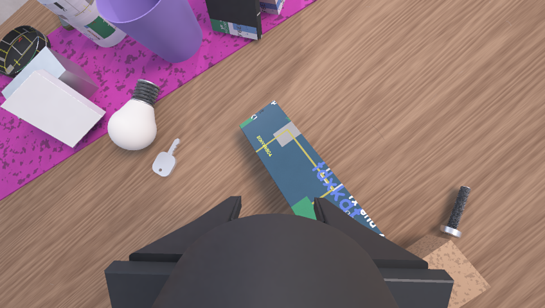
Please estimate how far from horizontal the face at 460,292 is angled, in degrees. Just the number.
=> 0
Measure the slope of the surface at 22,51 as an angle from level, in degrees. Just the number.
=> 0
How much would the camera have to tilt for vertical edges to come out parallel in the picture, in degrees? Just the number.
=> 72
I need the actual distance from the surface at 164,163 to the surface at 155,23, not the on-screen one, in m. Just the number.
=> 0.148
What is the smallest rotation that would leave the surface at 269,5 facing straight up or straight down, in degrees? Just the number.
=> 90
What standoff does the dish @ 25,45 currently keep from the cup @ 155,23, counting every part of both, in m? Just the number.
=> 0.183
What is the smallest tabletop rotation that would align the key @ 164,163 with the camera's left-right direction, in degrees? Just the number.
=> 62
